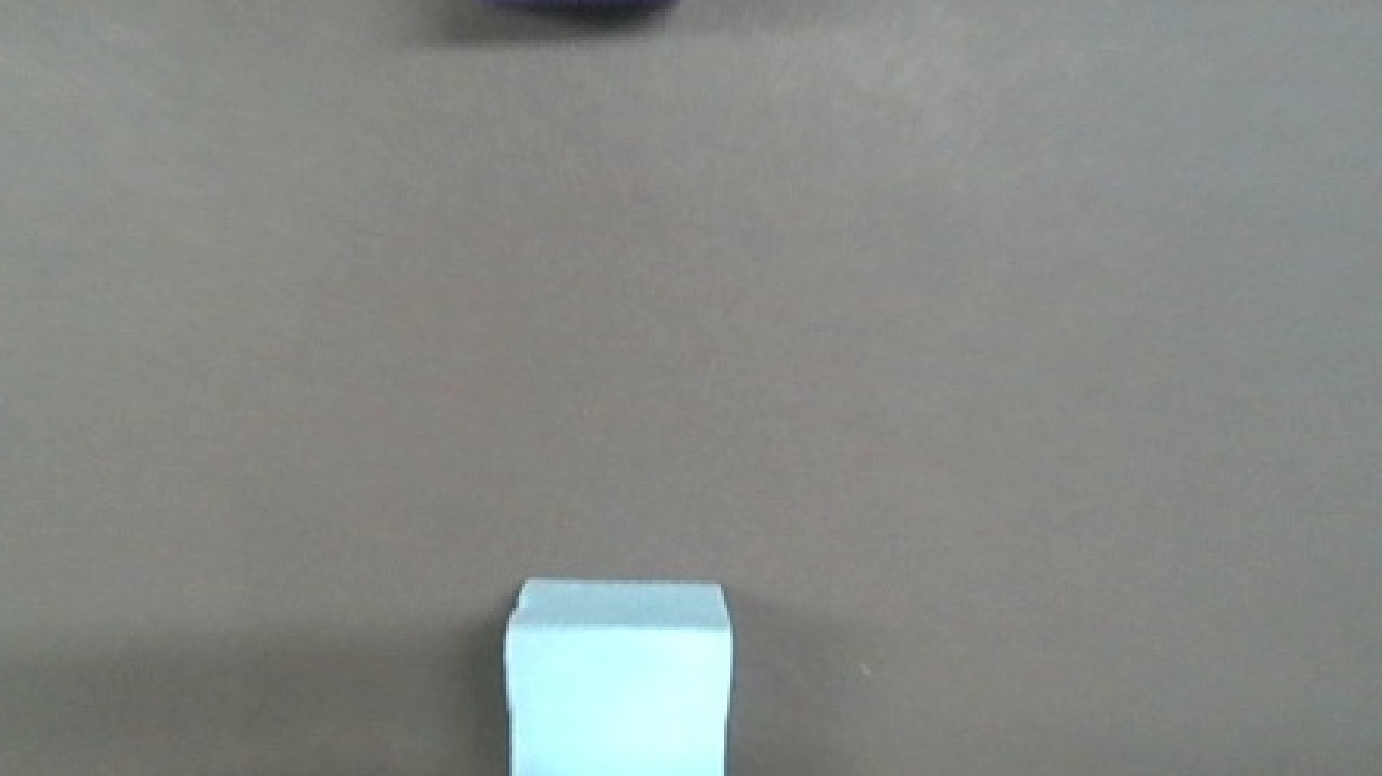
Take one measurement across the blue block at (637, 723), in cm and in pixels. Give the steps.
Actual span ≈ 5.6 cm
Endpoints: (507, 723), (728, 723)
Apparent span = 728 - 507 = 221 px
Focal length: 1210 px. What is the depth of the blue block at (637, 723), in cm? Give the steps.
Depth = focal length × actual span / apparent span = 1210 × 5.6 / 221 = 30.7 cm
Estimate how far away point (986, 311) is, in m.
0.356
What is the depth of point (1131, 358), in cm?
35.7
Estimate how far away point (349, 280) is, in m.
0.359
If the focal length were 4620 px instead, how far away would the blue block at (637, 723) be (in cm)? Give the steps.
Depth = focal length × actual span / apparent span = 4620 × 5.6 / 221 = 117.1 cm
